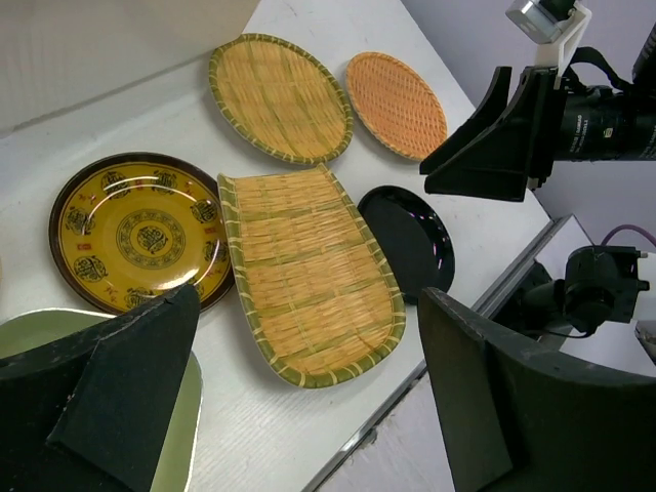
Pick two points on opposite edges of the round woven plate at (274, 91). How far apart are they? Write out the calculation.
True size ~ 17.4 cm
Edge pixels: (219, 47), (342, 150)
Apparent size = sqrt((342 - 219)**2 + (150 - 47)**2) = 160 px
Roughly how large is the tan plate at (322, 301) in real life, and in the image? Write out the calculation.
True size ~ 20.5 cm
Edge pixels: (275, 175), (351, 378)
Apparent size = sqrt((351 - 275)**2 + (378 - 175)**2) = 217 px
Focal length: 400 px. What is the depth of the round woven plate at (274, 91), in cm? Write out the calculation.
Depth = focal length * true size / apparent size = 400 * 17.4 / 160 = 43.5 cm
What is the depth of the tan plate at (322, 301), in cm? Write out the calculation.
Depth = focal length * true size / apparent size = 400 * 20.5 / 217 = 37.8 cm
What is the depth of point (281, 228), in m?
0.391
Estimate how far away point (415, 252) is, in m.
0.487
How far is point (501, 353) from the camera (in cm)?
8.4
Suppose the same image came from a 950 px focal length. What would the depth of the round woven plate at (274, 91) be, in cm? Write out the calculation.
Depth = focal length * true size / apparent size = 950 * 17.4 / 160 = 103.3 cm
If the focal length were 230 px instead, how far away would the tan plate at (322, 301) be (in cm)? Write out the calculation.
Depth = focal length * true size / apparent size = 230 * 20.5 / 217 = 21.7 cm
